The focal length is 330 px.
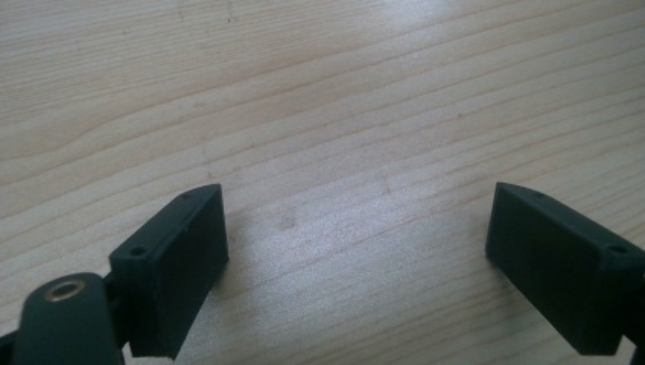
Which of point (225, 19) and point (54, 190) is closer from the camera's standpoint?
point (54, 190)

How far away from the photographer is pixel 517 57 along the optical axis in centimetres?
13.7

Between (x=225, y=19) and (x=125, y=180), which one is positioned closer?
(x=125, y=180)

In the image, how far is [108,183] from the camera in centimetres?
11.3

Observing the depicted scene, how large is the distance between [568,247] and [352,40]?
0.109 m

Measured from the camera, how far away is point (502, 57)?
137mm

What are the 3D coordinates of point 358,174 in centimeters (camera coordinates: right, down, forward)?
(1.2, -0.3, 11.6)

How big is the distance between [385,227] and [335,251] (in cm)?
1.8

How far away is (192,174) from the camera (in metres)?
0.115

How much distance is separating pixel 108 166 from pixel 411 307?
112 mm

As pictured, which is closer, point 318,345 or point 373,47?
point 318,345

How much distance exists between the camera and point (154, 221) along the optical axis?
0.071m

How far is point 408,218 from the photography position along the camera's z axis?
0.362ft

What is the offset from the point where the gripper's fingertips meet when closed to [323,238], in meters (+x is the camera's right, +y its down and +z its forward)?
(-0.009, 0.010, -0.006)

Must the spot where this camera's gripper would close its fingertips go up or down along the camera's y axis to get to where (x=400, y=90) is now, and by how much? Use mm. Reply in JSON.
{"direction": "up", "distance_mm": 44}

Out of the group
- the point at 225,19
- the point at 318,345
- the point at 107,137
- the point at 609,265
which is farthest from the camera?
the point at 225,19

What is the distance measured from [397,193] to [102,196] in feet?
0.330

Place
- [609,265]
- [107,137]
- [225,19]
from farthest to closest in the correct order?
[225,19] > [107,137] > [609,265]

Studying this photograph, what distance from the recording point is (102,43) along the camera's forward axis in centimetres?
13.6

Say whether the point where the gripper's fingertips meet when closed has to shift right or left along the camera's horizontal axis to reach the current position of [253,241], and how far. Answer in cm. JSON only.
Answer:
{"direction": "left", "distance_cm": 3.2}

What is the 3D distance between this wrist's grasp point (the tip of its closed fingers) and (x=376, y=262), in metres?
0.021

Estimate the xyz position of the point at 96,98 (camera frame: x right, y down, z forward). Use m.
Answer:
(-0.087, -0.033, 0.126)

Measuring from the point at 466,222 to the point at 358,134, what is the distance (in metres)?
0.048

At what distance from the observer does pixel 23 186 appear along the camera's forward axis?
11.2cm

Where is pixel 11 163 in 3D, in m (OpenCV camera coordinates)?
(-0.110, -0.007, 0.115)

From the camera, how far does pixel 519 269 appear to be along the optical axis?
82 millimetres
